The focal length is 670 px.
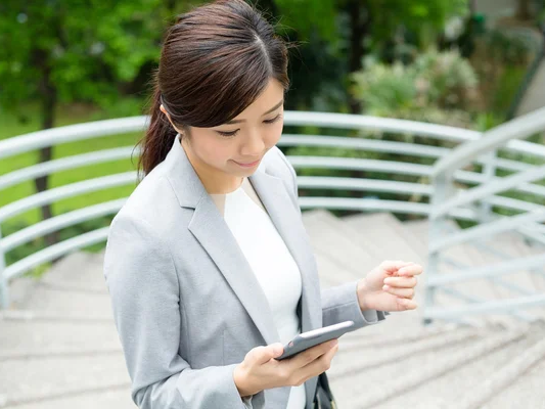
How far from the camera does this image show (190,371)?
1.50 meters

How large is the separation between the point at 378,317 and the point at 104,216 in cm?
932

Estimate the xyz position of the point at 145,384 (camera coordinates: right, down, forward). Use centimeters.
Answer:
(-28, 40, 149)

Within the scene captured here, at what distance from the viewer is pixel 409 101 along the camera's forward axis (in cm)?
935

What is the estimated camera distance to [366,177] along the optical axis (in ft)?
32.6

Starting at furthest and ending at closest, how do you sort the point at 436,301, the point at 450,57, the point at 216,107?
the point at 450,57
the point at 436,301
the point at 216,107

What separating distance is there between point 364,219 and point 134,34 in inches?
138

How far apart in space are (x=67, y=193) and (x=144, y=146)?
8.38 ft

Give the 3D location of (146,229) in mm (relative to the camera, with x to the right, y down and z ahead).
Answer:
(-270, 54, 1440)

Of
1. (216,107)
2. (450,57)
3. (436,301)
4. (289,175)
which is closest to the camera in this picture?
(216,107)

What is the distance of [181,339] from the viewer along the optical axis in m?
1.55

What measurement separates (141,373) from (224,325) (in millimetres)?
211

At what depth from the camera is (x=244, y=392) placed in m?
1.46

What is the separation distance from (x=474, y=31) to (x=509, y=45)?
71 centimetres

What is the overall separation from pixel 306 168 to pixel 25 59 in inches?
166

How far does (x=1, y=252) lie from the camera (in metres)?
3.70

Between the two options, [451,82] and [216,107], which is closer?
[216,107]

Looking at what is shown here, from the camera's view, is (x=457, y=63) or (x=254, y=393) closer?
(x=254, y=393)

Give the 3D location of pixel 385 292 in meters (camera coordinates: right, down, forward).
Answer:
(0.30, 0.23, 1.76)

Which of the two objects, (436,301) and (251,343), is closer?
(251,343)

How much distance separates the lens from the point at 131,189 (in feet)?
39.4

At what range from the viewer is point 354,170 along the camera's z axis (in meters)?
9.83

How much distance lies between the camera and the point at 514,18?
14.3m
